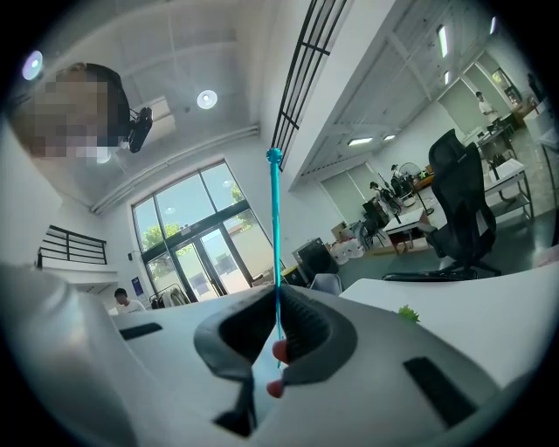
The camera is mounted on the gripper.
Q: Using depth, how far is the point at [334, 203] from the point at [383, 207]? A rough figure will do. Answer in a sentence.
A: It's about 5 feet.
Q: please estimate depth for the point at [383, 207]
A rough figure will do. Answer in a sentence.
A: The camera is 11 feet from the point at [383, 207].
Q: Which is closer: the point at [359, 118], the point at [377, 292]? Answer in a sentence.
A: The point at [377, 292] is in front.
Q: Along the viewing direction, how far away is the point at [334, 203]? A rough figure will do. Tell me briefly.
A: Close to 13 feet.
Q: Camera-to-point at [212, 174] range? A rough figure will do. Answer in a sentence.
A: The point at [212, 174] sits about 12 feet away.
